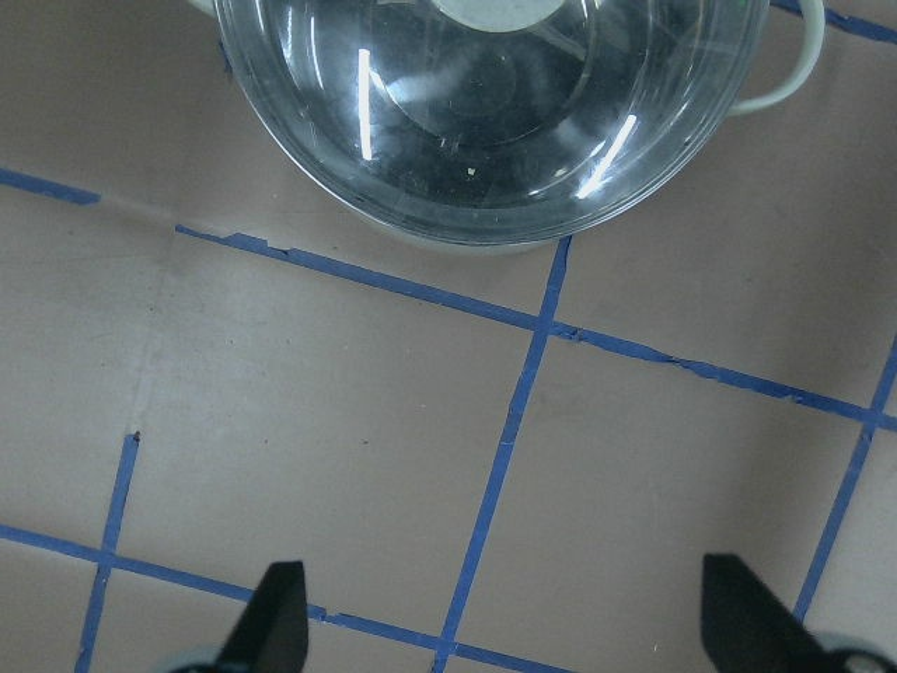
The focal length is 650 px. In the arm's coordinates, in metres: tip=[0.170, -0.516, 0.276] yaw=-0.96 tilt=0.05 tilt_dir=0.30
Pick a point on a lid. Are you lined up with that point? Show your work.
Lid: pixel (471, 122)
Where the gripper would land: (465, 395)
Gap right in the picture ~ 0.006 m
Gap up in the picture ~ 0.168 m
Picture right, in the arm's axes = (cos(yaw), sin(yaw)) = (cos(-0.96), sin(-0.96)) = (0.574, -0.819)
Picture up, in the arm's axes = (-sin(yaw), cos(yaw)) = (0.819, 0.574)
Move = gap right * picture right + gap up * picture up = 0.006 * (0.574, -0.819) + 0.168 * (0.819, 0.574) = (0.141, 0.092) m
New position = tip + move = (0.170, -0.516) + (0.141, 0.092) = (0.311, -0.424) m
Distance to move = sqrt(0.141**2 + 0.092**2) = 0.168 m
Lined up (within 0.02 m)? 0.168 >= 0.02, so no
